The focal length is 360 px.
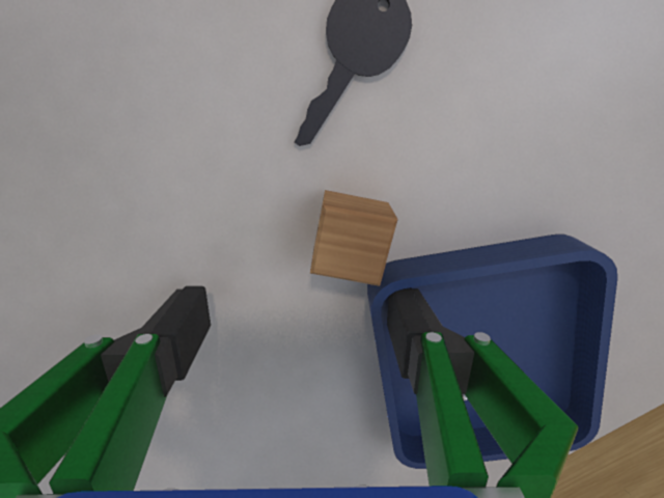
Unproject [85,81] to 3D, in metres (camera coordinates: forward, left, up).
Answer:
(0.127, 0.087, 0.059)

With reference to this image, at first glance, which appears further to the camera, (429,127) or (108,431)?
(429,127)

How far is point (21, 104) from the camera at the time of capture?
0.426 ft

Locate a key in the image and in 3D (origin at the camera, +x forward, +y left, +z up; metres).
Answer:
(357, 51), at (0.120, -0.009, 0.066)

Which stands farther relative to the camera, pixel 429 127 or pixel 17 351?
pixel 17 351

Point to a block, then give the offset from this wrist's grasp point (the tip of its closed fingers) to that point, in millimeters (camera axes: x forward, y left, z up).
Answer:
(353,238), offset (-26, -21, 27)

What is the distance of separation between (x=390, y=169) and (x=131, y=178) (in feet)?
0.33

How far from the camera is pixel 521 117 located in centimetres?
13.0

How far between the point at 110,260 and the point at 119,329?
3.5cm

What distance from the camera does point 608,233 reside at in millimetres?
146

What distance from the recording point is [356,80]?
0.13 m

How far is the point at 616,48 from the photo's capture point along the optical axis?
0.400 feet

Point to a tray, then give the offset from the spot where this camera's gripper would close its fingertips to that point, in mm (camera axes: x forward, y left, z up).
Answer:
(518, 317), offset (11, -96, -7)

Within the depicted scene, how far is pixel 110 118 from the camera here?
0.13 m

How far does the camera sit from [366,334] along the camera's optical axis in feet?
0.54

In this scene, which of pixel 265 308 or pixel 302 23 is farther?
pixel 265 308

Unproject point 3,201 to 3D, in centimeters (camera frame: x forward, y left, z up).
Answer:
(14.3, 13.1, 1.9)

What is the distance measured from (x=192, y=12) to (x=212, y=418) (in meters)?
0.18

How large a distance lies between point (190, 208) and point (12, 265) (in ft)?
0.28

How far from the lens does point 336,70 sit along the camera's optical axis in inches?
4.82
